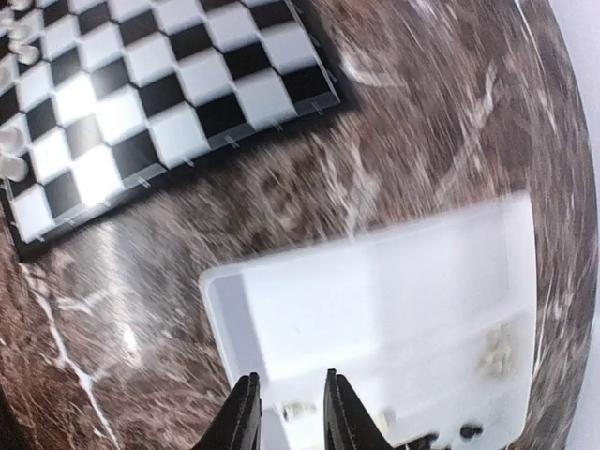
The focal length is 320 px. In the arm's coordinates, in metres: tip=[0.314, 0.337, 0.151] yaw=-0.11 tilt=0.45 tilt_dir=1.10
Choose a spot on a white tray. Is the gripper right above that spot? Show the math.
White tray: at (403, 308)
Spot straight below the gripper: (262, 293)
Gap right in the image ≈ 0.111 m
Gap up in the image ≈ -0.020 m
Image right, in the arm's axes = (cos(yaw), sin(yaw)) = (cos(-0.11), sin(-0.11)) = (0.994, -0.110)
Image up, in the arm's axes = (-sin(yaw), cos(yaw)) = (0.110, 0.994)
Move = gap right × image right + gap up × image up = 0.111 × (0.994, -0.110) + (-0.020) × (0.110, 0.994) = (0.108, -0.032) m
Target = tip + move = (0.314, 0.337) + (0.108, -0.032) = (0.422, 0.305) m
Distance to move = √(0.108² + (-0.032)²) = 0.113 m
Lined up (within 0.02 m)? 0.113 ≥ 0.02, so no
